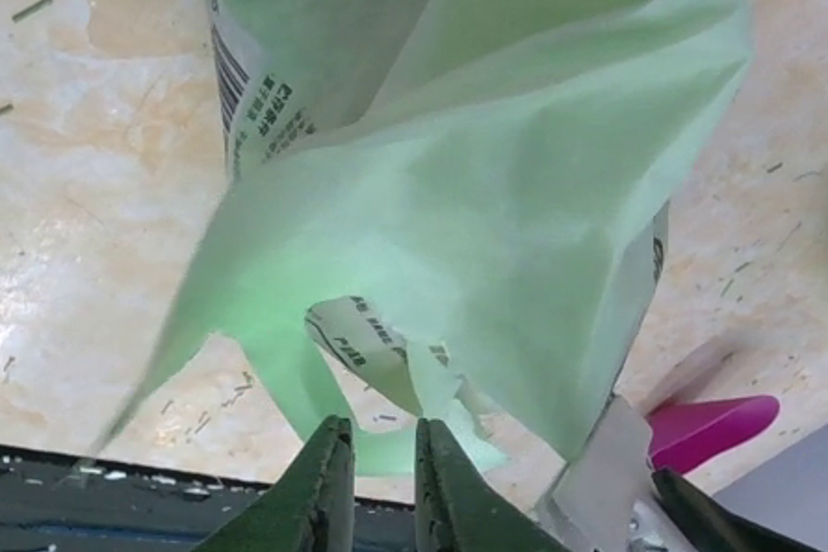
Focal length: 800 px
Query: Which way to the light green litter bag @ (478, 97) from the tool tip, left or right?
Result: Looks like right.
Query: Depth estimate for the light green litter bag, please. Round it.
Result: 16 cm or so.
